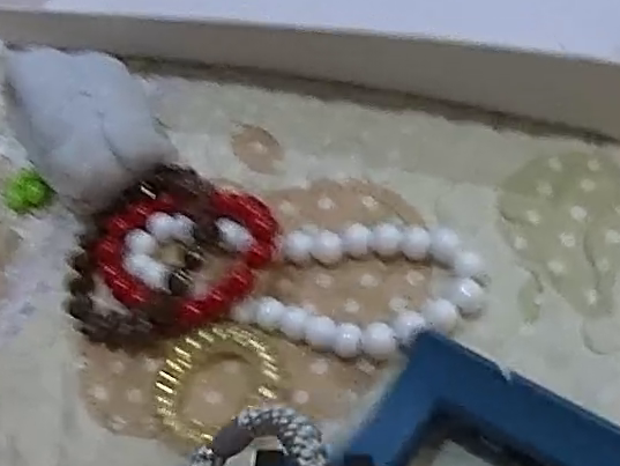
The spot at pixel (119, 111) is 1 inch above the table.
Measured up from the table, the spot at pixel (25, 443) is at 0 inches.
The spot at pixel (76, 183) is 1 inch above the table.
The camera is 7 inches above the table.
